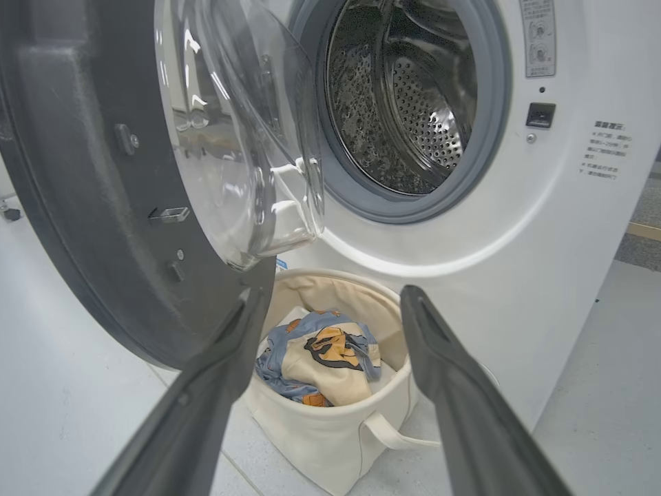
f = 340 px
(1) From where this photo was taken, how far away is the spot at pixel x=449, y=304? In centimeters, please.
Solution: 48.3 centimeters.
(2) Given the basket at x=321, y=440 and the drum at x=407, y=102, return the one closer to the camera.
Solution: The basket.
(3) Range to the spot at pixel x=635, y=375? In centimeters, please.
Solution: 60.5 centimeters.
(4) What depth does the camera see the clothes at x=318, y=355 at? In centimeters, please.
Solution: 46.0 centimeters.
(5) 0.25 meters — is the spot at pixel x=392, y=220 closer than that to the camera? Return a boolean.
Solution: False
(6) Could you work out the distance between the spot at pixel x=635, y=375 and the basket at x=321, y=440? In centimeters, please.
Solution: 61.4 centimeters.
